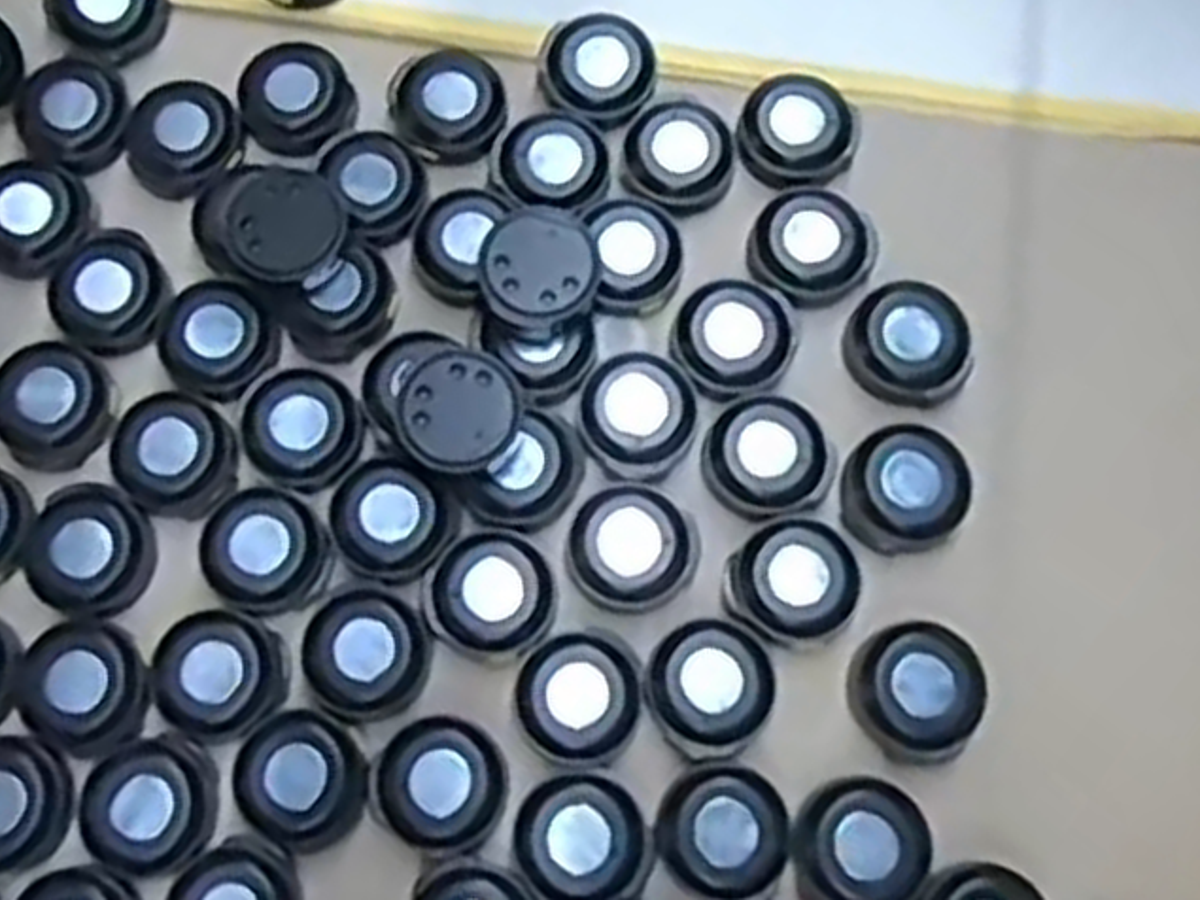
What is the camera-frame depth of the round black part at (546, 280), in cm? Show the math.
Edge pixels: (540, 207), (540, 338)
Real size across the line of sight ≈ 3.2 cm
Size in the image = 338 − 207 = 131 px
Focal length ≈ 1480 px
Depth = focal length × real size / size in the image = 1480 × 3.2 / 131 = 36.2 cm
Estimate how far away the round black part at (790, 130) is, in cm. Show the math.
Edge pixels: (737, 130), (857, 130)
Real size across the line of sight ≈ 3.1 cm
Size in the image = 857 − 737 = 120 px
Depth = focal length × real size / size in the image = 1480 × 3.1 / 120 = 38.2 cm
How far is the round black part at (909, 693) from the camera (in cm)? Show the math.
Edge pixels: (917, 621), (917, 763)
Real size across the line of sight ≈ 3.2 cm
Size in the image = 763 − 621 = 142 px
Depth = focal length × real size / size in the image = 1480 × 3.2 / 142 = 33.4 cm
